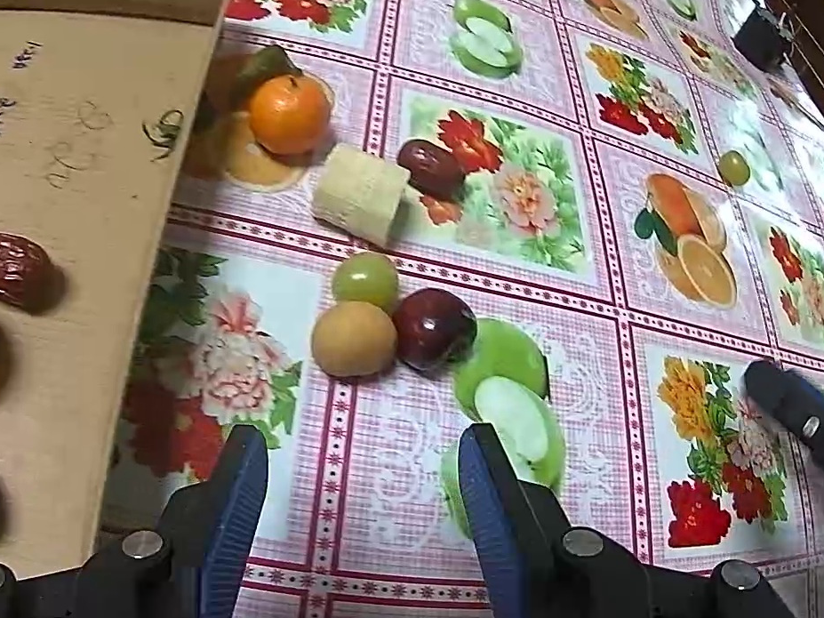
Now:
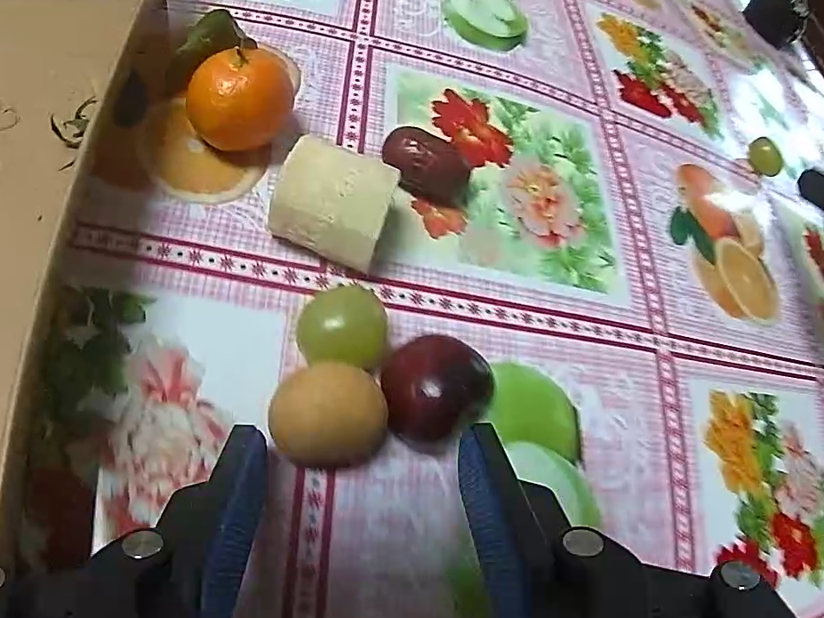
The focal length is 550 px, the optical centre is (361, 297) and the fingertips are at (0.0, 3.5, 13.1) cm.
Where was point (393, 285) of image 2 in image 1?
[403, 257]
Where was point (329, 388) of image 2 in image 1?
[355, 321]
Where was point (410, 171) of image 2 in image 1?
[418, 173]
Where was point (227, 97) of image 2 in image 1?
[281, 113]
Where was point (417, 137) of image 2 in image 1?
[425, 147]
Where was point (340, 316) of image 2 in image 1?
[364, 273]
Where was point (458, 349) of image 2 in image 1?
[452, 304]
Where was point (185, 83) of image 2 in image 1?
[247, 101]
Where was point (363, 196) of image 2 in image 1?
[382, 191]
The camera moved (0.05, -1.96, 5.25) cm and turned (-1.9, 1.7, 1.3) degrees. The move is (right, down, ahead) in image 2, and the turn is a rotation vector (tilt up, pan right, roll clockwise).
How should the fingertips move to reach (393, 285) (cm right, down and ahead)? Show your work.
Same point in image 1: (403, 257)
Lens distortion: small
With the camera's turn undone = (403, 257) rotated by (1.9, -1.7, -1.3) degrees = (386, 238)
Parallax in y = 238 − 285 = -47 px
Pixels from centre = 238 − 297 = -59 px
Depth = (focal length × move down − pixels from centre × move ahead) / parallax = (550 × (-1.96) − (-59) × 5.25) / (-47) = (-1078 − (-309.75)) / (-47) = -768.25 / (-47) = 16.3 cm
Right of the camera = (x − centre x) × depth / focal length = (393 − 361) × 16.3 / 550 = 0.9 cm
Down from the camera = (y − centre y) × depth / focal length = (285 − 297) × 16.3 / 550 = -0.4 cm
From the fingertips = (right, down, depth) − fingertips = (0.9, -0.4, 16.3) − (0.0, 3.5, 13.1) = (0.9, -3.9, 3.2) cm
Would the fingertips close on that exact spot? no
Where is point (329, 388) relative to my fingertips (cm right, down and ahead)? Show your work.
Same point in image 1: (355, 321)
Lens distortion: small
With the camera's turn undone = (355, 321) rotated by (1.9, -1.7, -1.3) degrees = (339, 303)
Parallax in y = 303 − 388 = -85 px
Pixels from centre = 303 − 297 = 6 px
Depth = (focal length × move down − pixels from centre × move ahead) / parallax = (550 × (-1.96) − 6 × 5.25) / (-85) = (-1078 − 31.5) / (-85) = -1109.5 / (-85) = 13.1 cm
Right of the camera = (x − centre x) × depth / focal length = (329 − 361) × 13.1 / 550 = -0.8 cm
Down from the camera = (y − centre y) × depth / focal length = (388 − 297) × 13.1 / 550 = 2.2 cm
From the fingertips = (right, down, depth) − fingertips = (-0.8, 2.2, 13.1) − (0.0, 3.5, 13.1) = (-0.8, -1.3, 0.0) cm
Would the fingertips close on that exact spot? maybe
